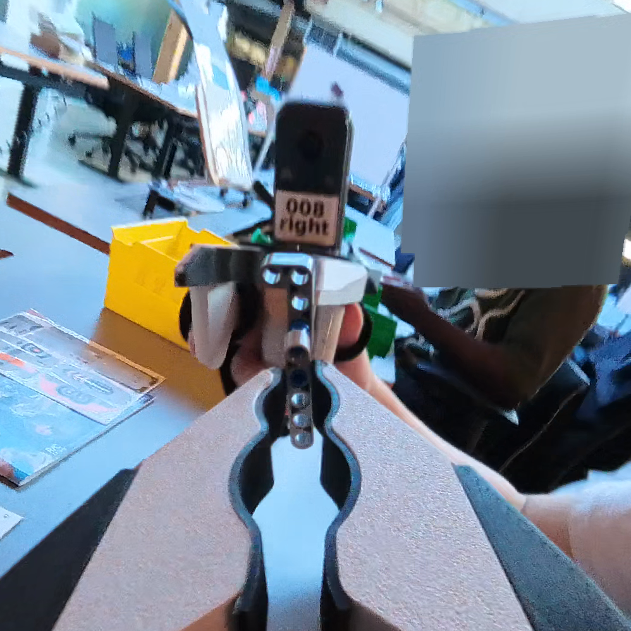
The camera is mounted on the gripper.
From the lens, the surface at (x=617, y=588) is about 32.8 cm away.
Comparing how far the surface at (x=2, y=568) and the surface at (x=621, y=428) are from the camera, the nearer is the surface at (x=2, y=568).
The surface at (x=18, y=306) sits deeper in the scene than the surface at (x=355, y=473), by 47.7 cm.
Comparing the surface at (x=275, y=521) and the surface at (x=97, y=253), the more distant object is the surface at (x=97, y=253).
